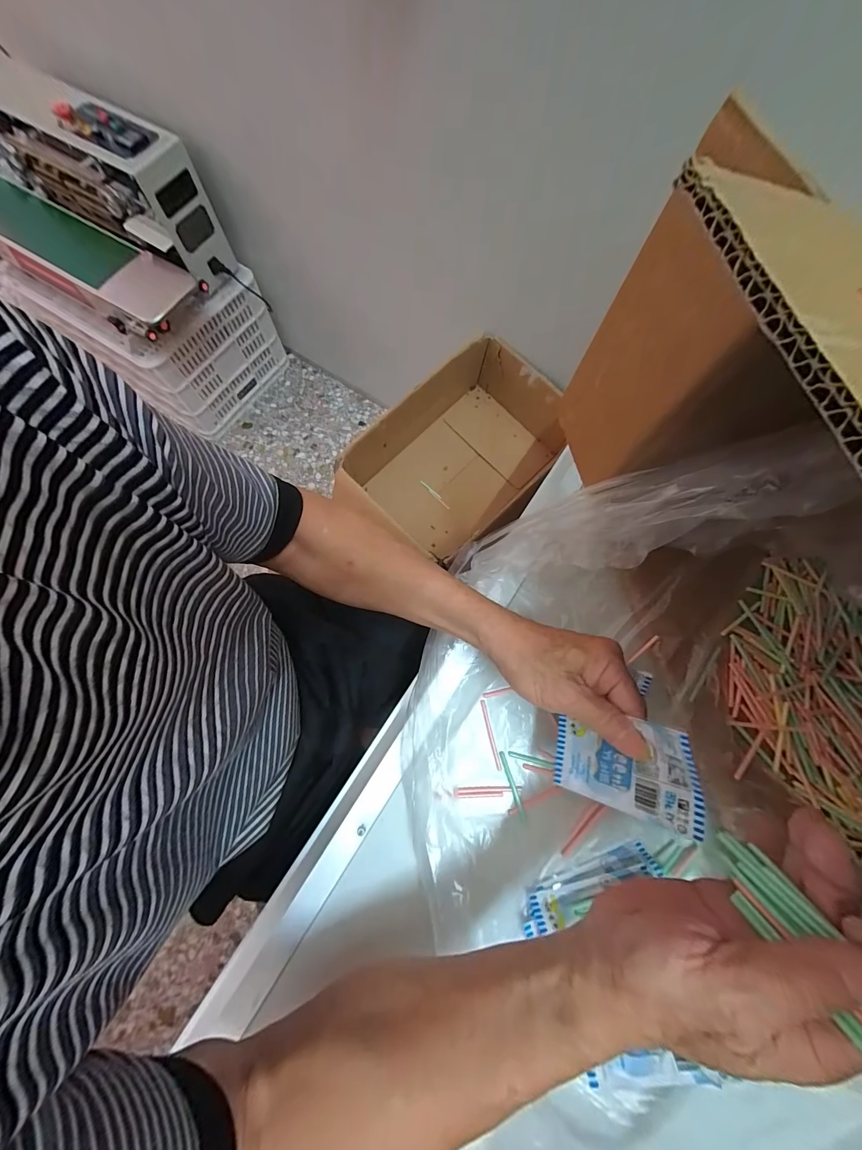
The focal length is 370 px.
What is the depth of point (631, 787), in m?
0.262
